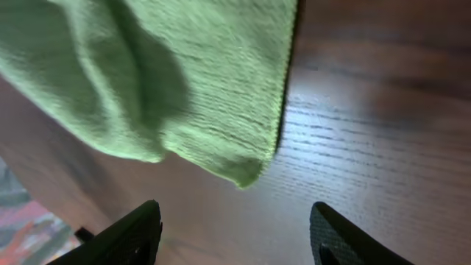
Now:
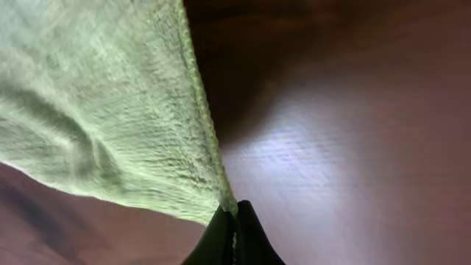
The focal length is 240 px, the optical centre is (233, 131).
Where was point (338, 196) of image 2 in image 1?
out of view
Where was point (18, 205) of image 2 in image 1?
[77, 160]
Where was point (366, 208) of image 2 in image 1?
out of view
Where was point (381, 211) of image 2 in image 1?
out of view
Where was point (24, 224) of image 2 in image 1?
[78, 176]
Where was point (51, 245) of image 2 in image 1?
[99, 200]
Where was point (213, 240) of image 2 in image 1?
on the gripper
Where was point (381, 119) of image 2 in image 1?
out of view
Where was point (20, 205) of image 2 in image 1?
[79, 162]
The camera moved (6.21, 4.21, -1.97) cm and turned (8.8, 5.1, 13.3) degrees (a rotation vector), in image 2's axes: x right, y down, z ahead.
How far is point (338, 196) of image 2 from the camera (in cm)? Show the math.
In image 1: out of view, so can't triangulate
Estimated depth: about 14.3 cm
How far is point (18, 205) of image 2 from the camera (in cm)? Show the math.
In image 1: (77, 160)
Lens distortion: small
Corrected for the turn = (77, 160) rotated by (-8.8, -5.1, -13.3) degrees = (54, 244)
Parallax in y = 244 - 205 = 39 px
Pixels from centre = 244 - 131 = 113 px
Depth = (focal length * move down - pixels from centre * move ahead) / parallax = (240 * 4.21 - 113 * (-1.97)) / 39 = (1010.4 - (-222.61)) / 39 = 1233.01 / 39 = 31.6 cm
